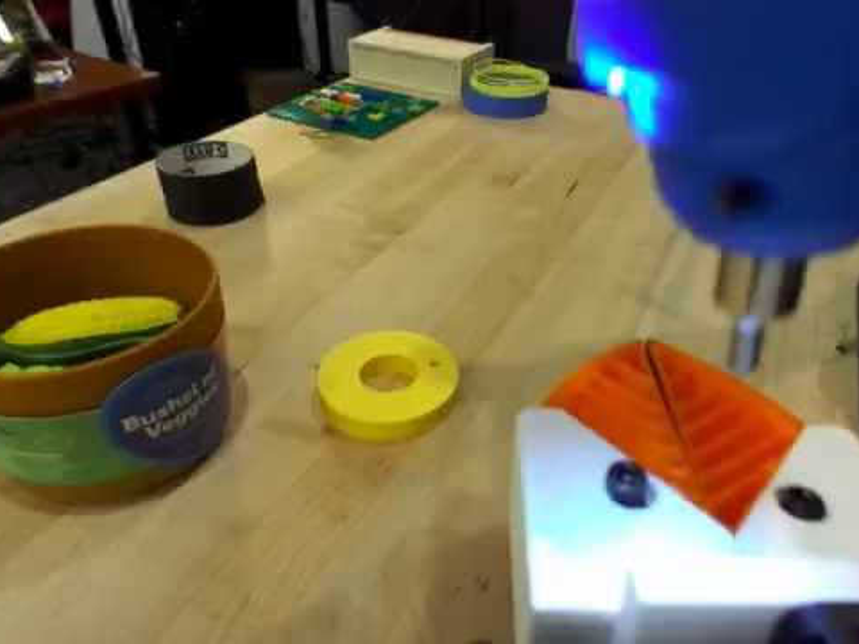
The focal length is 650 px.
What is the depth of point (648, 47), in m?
0.065
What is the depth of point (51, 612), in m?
0.292
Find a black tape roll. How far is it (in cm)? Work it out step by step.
Pixel: (208, 169)
Opposite edges: (163, 194), (257, 171)
Size in the image = sqrt((257 - 163)**2 + (194 - 171)**2) = 97 px
True size ~ 8.3 cm
Distance from the camera = focal length * true size / size in the image = 650 * 8.3 / 97 = 55.6 cm
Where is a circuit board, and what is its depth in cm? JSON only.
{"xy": [346, 108], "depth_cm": 83.9}
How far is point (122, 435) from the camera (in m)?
0.308
